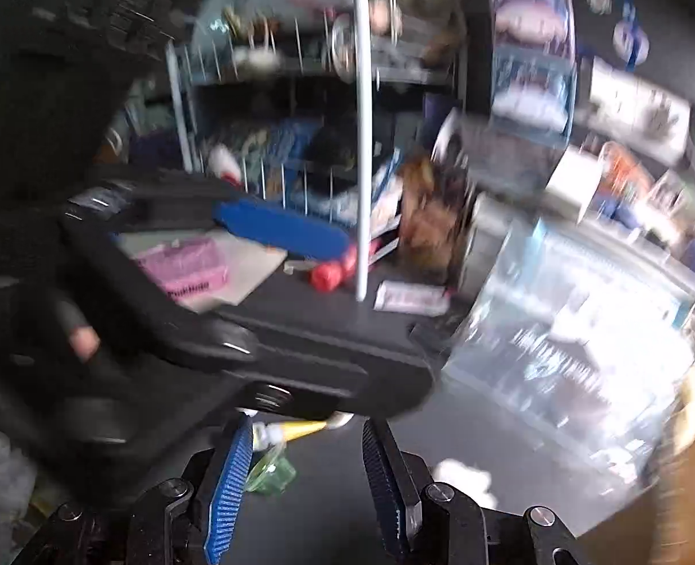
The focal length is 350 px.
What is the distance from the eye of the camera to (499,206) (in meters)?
0.350

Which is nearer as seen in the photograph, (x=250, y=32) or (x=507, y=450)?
(x=507, y=450)

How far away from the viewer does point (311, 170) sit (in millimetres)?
388

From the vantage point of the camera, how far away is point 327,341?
68mm

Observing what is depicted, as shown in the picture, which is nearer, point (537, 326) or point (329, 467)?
point (329, 467)

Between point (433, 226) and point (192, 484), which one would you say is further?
point (433, 226)

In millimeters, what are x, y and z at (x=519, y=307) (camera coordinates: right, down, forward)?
(157, 18, 294)

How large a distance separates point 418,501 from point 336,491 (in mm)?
184

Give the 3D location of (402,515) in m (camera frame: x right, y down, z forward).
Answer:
(0.015, 0.053, 0.068)

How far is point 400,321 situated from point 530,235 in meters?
0.168

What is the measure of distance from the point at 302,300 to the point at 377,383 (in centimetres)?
34.1

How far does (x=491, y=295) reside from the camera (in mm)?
307

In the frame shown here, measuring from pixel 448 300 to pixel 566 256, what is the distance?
16.0cm

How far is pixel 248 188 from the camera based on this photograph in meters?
0.472

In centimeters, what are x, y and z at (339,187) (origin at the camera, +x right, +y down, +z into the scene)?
(-0.7, -10.5, 38.1)

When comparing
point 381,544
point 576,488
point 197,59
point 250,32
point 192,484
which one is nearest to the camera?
point 192,484

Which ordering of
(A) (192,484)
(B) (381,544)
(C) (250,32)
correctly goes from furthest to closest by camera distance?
(C) (250,32)
(B) (381,544)
(A) (192,484)

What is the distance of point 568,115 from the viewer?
27.3cm

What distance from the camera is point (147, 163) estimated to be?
585 mm

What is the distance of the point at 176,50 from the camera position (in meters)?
0.419

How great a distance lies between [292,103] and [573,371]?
0.636 metres

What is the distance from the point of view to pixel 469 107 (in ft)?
1.507

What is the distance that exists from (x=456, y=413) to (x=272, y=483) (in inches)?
6.59
